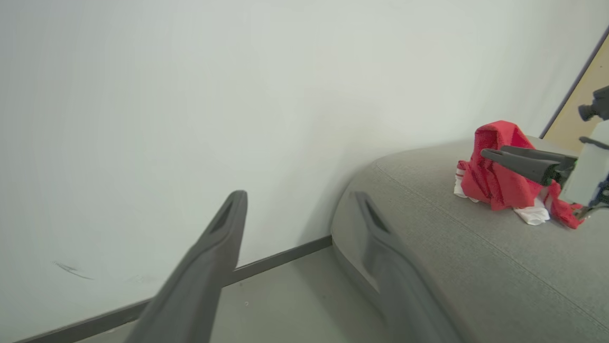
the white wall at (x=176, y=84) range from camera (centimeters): 34.1
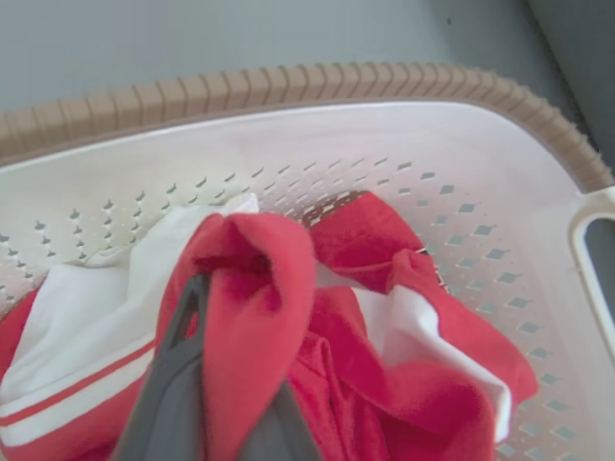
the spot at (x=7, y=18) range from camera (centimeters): 23.7
